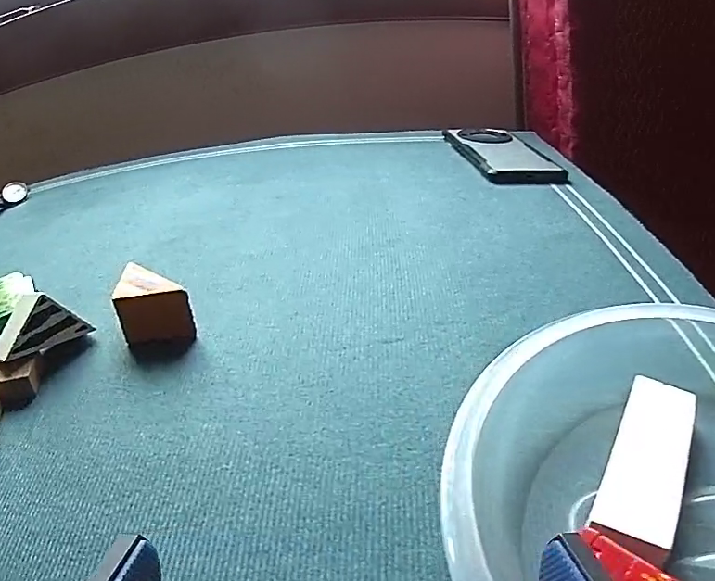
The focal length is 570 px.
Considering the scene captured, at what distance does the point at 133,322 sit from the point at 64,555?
13.7 centimetres

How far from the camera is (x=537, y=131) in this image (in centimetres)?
65.6

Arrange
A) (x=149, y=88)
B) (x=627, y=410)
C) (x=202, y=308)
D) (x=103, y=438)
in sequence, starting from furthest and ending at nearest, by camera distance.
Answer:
(x=149, y=88) > (x=202, y=308) > (x=103, y=438) > (x=627, y=410)

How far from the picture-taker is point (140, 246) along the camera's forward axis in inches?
16.01

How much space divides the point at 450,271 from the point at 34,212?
1.447 feet

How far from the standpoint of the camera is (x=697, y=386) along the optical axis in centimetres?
24.2

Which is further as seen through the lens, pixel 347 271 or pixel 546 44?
pixel 546 44

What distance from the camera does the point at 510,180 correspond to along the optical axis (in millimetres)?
482

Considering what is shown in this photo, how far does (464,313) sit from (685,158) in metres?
0.419

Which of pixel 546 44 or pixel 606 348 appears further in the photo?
pixel 546 44

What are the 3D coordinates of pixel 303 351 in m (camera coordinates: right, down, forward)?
(-0.026, 0.030, 0.280)

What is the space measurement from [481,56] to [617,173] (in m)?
0.297

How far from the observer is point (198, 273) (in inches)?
14.08

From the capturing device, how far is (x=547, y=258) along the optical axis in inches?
14.05

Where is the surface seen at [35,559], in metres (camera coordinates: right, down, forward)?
(-0.125, 0.098, 0.176)

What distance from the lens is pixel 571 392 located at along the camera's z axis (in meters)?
0.230

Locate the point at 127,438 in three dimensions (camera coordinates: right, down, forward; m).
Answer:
(-0.102, 0.063, 0.232)

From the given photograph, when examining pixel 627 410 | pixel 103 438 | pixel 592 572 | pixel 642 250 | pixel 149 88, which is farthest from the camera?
pixel 149 88

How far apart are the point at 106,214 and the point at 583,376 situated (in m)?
0.424

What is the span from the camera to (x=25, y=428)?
241 millimetres

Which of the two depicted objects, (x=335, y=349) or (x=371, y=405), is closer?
(x=371, y=405)

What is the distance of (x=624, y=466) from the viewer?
18.3cm

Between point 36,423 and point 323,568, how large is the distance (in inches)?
6.48
